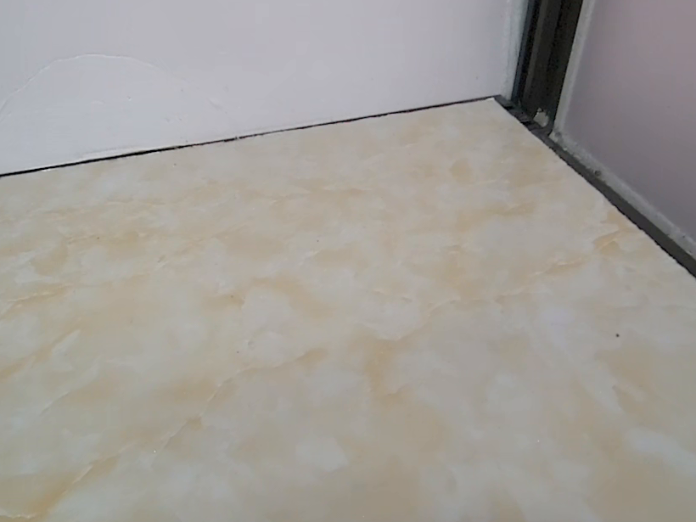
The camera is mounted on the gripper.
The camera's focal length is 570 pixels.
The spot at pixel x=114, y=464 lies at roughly 9 in from the camera.
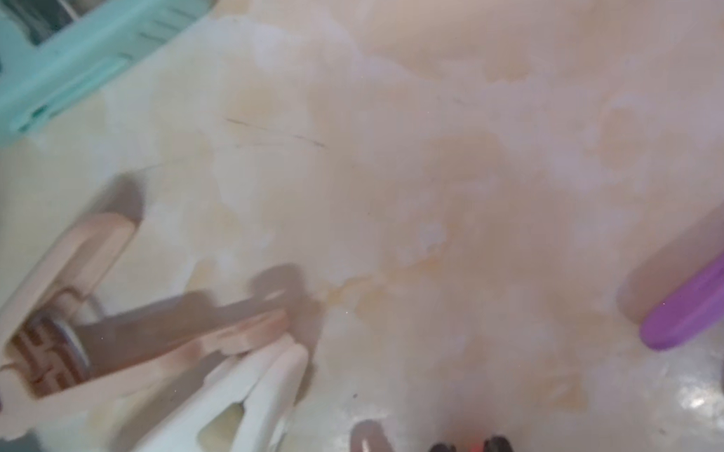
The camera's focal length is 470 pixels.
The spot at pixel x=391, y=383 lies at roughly 4 in from the camera.
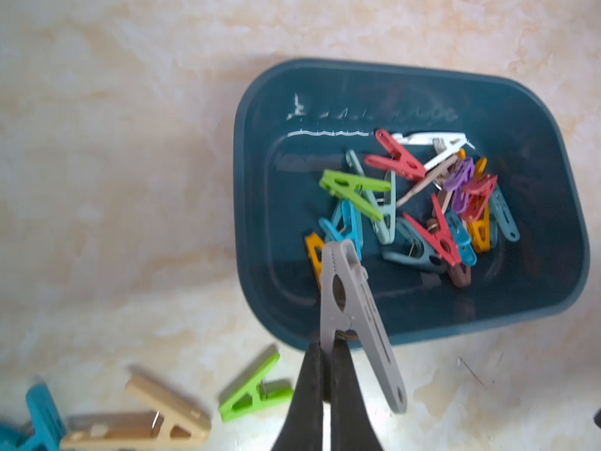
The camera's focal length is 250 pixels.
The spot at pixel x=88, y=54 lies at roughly 8 in from the camera.
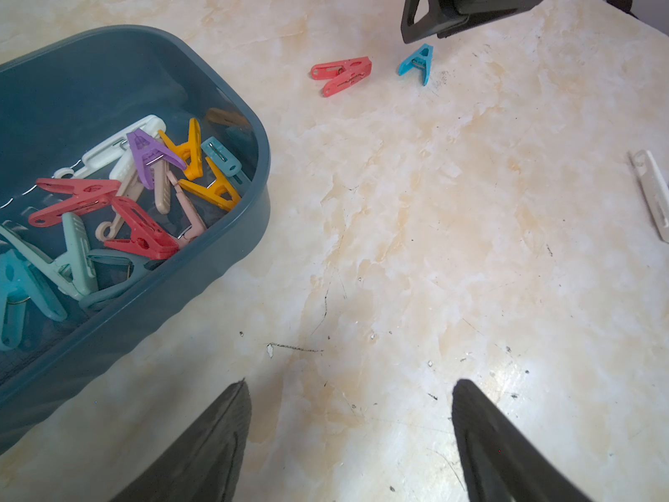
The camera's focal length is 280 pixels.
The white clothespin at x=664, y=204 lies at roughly 8 in from the camera.
